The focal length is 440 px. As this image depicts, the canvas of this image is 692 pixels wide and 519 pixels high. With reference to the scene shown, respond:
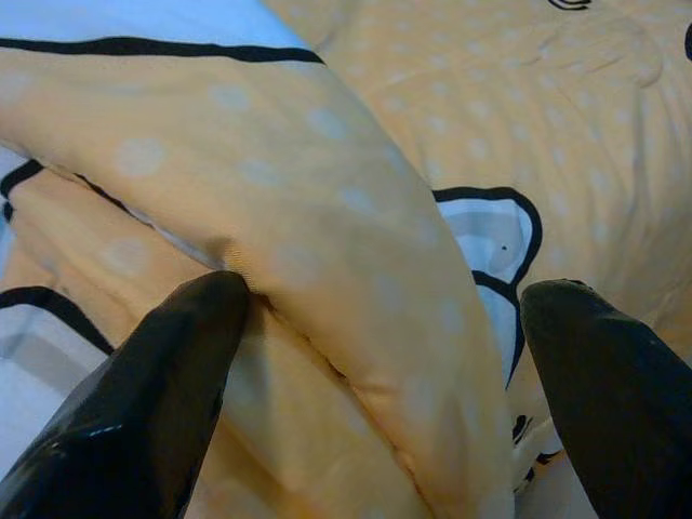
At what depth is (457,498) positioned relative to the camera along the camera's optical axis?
122 mm

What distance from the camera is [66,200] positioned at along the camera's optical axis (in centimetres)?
11.6

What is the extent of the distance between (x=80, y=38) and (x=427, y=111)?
0.168m

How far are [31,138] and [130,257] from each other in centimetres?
4.7

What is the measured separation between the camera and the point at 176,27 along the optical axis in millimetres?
138

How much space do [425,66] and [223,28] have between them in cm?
15.7

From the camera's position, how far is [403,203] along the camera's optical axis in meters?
0.139

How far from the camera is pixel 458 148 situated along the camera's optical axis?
9.08 inches

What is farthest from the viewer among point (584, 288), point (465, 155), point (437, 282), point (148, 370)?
point (465, 155)

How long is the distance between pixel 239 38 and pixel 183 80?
0.027 metres

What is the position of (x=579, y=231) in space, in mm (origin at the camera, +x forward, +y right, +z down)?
(237, 123, -15)

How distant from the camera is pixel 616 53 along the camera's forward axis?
300mm

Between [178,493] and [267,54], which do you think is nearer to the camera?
[178,493]

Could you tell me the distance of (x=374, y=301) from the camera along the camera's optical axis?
11.4cm

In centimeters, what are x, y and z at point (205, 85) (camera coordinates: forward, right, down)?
(13.0, -4.4, -5.2)

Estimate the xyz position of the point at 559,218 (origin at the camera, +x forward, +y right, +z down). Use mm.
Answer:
(231, 110, -21)

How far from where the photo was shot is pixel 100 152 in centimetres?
11.6

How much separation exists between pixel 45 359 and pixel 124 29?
0.332 ft

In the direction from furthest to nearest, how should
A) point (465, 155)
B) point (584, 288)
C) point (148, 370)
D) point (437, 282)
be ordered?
point (465, 155), point (437, 282), point (584, 288), point (148, 370)

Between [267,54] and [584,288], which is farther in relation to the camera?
[267,54]

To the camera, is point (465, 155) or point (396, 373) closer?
point (396, 373)

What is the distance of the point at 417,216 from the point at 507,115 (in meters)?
0.148

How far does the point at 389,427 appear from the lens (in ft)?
0.368
